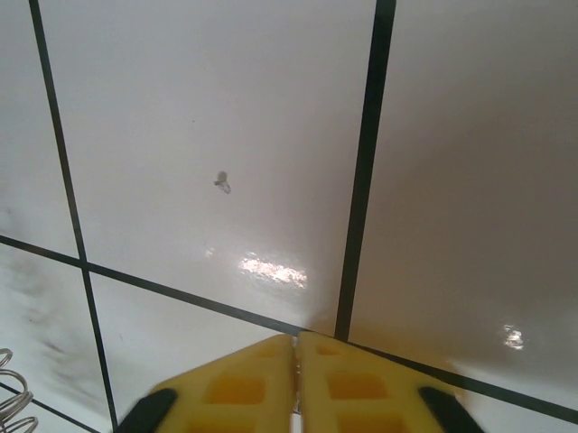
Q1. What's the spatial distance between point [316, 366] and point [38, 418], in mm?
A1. Looks like 209 mm.

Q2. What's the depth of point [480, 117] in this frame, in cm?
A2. Approximately 7.1 cm.

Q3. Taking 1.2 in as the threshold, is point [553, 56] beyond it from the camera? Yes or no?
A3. yes

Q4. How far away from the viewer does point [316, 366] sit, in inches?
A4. 2.8 in from the camera.

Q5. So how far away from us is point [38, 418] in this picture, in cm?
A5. Around 19.7 cm.

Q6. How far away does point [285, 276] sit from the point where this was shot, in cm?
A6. Looks like 10.1 cm.

